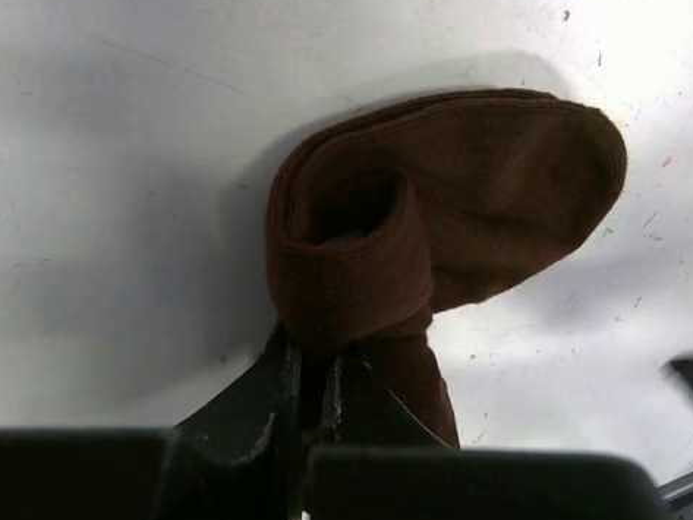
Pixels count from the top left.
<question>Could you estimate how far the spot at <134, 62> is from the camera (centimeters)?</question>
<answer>11.3 centimeters or so.</answer>
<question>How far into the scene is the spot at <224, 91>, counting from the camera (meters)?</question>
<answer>I'd say 0.126 meters.</answer>
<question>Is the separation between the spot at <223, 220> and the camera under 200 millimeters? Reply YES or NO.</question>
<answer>YES</answer>
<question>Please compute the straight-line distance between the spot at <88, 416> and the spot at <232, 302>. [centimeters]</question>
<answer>4.6 centimeters</answer>
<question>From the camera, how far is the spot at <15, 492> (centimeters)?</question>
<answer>Depth: 3.2 centimeters.</answer>
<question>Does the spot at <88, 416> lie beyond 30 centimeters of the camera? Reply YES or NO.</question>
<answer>NO</answer>
